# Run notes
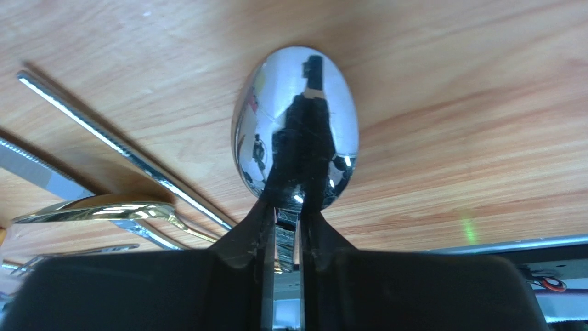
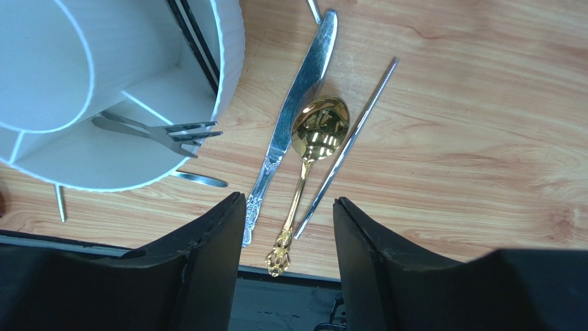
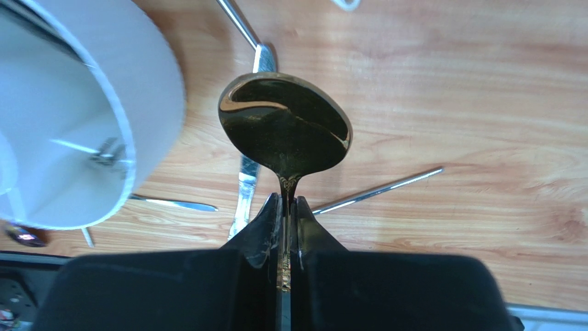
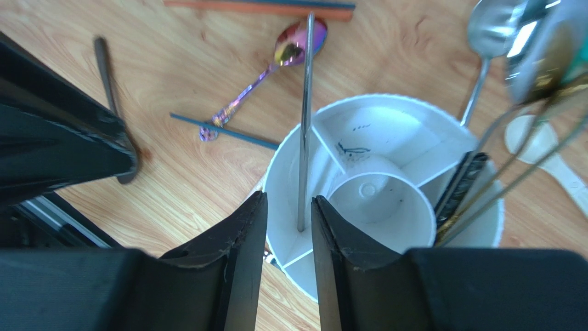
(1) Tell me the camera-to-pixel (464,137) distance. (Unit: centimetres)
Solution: approx. 17.2 cm
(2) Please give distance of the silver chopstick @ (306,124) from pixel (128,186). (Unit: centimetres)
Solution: approx. 25.0 cm
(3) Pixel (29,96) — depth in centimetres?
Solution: approx. 10.7 cm
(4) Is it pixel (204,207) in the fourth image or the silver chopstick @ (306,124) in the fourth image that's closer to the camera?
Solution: the silver chopstick @ (306,124) in the fourth image
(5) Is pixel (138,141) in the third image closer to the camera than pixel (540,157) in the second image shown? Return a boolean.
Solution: true
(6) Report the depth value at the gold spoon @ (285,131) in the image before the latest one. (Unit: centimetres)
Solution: approx. 12.3 cm
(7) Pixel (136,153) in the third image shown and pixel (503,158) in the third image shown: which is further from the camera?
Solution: pixel (503,158) in the third image shown
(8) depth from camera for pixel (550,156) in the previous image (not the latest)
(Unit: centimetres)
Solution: approx. 22.9 cm
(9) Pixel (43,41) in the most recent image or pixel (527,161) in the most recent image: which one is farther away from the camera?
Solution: pixel (43,41) in the most recent image
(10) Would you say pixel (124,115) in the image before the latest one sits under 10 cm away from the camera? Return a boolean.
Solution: false
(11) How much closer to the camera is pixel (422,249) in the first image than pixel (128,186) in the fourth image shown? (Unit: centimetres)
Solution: 11.1 cm
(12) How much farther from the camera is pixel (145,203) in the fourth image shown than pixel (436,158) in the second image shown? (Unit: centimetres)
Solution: 8.3 cm
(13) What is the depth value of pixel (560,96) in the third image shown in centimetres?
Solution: approx. 20.6 cm
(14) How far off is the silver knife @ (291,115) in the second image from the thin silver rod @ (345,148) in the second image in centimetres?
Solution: approx. 5.3 cm
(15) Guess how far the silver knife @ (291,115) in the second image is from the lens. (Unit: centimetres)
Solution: approx. 23.7 cm
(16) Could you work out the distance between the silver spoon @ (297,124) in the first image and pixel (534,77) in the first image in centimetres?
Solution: approx. 7.0 cm
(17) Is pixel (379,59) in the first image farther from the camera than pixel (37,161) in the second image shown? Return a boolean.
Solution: false
